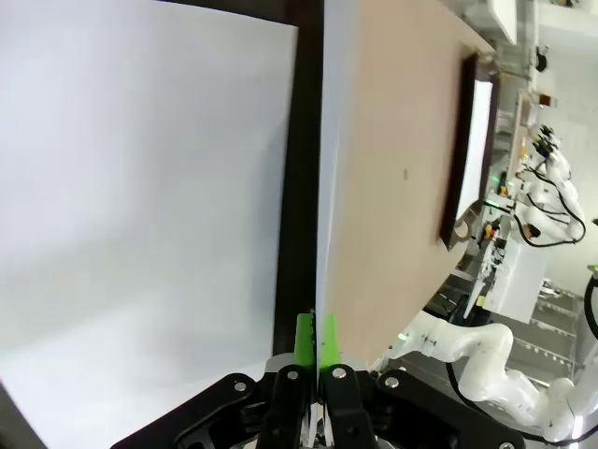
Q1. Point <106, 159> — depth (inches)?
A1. In this image, the depth of point <106, 159> is roughly 5.4 in.

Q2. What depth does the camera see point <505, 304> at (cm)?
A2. Along the camera's viewing axis, point <505, 304> is 197.2 cm out.

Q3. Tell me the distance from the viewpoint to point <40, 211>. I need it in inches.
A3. Looking through the camera, point <40, 211> is about 4.7 in away.

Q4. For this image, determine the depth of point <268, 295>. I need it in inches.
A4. Along the camera's viewing axis, point <268, 295> is 10.3 in out.

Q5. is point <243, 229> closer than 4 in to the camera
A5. No

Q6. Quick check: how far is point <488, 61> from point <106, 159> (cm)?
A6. Point <488, 61> and point <106, 159> are 73.6 cm apart.

